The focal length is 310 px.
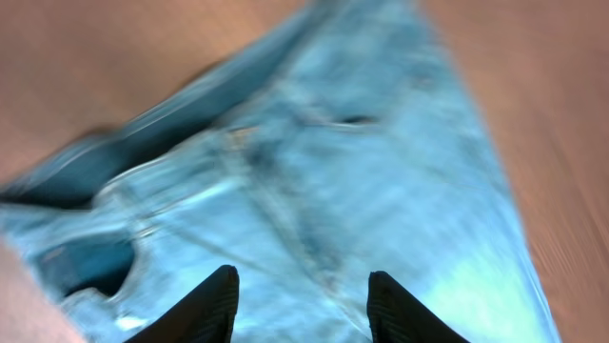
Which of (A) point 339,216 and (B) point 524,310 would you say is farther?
(B) point 524,310

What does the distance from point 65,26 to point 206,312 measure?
26.2cm

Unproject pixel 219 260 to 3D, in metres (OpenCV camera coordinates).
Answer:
(-0.082, 0.083, 0.292)

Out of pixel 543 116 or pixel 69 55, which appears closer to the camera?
pixel 69 55

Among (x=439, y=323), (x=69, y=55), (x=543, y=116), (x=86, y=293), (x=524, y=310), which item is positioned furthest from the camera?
(x=524, y=310)

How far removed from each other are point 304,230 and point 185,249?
0.113 meters

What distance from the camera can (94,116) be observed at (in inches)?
9.57

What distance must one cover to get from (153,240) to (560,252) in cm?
48.7

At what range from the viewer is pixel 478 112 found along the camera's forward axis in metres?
0.325

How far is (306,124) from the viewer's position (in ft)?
0.931

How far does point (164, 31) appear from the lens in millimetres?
242

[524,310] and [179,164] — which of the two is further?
[524,310]

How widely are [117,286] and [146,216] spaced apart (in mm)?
70

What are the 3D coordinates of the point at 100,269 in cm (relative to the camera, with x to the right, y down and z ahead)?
(-18.0, 8.5, 26.8)

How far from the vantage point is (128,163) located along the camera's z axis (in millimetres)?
256

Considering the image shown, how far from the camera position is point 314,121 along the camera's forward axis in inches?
11.23

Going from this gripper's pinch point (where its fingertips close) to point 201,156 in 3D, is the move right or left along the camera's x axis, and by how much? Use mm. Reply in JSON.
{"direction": "left", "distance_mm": 89}

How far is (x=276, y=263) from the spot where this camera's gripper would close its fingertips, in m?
0.221

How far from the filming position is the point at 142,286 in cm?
28.0

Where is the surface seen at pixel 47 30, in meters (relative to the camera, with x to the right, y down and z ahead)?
(-0.189, -0.103, 0.224)

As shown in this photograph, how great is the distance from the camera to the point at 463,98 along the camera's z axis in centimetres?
31.7

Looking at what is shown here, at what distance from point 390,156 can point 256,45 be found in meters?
0.164

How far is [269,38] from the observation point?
0.261 m

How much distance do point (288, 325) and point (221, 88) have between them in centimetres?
24.7

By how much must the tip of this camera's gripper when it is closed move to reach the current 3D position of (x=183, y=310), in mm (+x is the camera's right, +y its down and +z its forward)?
(-25, -4, -30)

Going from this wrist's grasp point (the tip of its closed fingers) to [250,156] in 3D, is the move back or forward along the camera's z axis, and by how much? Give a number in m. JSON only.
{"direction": "forward", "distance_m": 0.183}

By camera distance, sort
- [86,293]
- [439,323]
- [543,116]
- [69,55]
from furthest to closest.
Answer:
[543,116]
[86,293]
[69,55]
[439,323]
